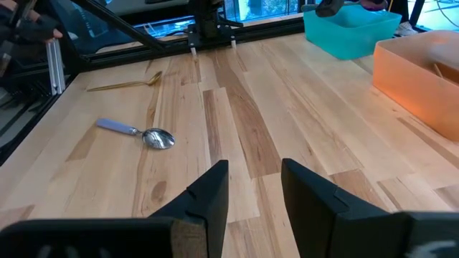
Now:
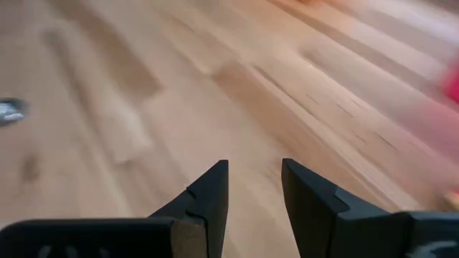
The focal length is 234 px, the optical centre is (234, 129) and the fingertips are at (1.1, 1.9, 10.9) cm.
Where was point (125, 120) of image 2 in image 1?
[243, 183]
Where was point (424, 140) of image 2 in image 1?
out of view
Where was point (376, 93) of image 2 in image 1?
out of view
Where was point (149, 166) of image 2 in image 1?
[252, 236]
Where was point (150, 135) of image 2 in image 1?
[262, 209]
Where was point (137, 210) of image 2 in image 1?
out of view
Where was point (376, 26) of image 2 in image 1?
out of view
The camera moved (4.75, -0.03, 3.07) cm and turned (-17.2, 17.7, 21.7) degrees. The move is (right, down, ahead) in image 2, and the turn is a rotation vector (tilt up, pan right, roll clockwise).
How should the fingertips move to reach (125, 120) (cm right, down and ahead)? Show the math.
In image 1: (243, 183)
Lens distortion: small
Without the rotation = (243, 183) rotated by (17.2, -17.7, -21.7) degrees = (177, 120)
Parallax in x = 177 - 125 = 52 px
Pixels from centre = 177 - 234 = -57 px
Depth = (focal length * move right - pixels from centre * move ahead) / parallax = (234 * 4.75 - (-57) * 3.07) / 52 = (1111.5 - (-174.99)) / 52 = 1286.49 / 52 = 24.7 cm
Right of the camera = (x - centre x) * depth / focal length = (125 - 234) * 24.7 / 234 = -11.5 cm
Down from the camera = (y - centre y) * depth / focal length = (120 - 129) * 24.7 / 234 = -0.9 cm
Offset = (right, down, depth) - fingertips = (-11.5, -0.9, 24.7) - (1.1, 1.9, 10.9) = (-12.6, -2.8, 13.8) cm
Between the fingers? no
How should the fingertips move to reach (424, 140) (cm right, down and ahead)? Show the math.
In image 1: out of view, so can't triangulate
Estimated depth ~ 19.0 cm
Right of the camera ~ 15.6 cm
Down from the camera ~ 0.9 cm
Offset = (right, down, depth) - fingertips = (15.6, 0.9, 19.0) - (1.1, 1.9, 10.9) = (14.5, -1.0, 8.1) cm
Between the fingers? no
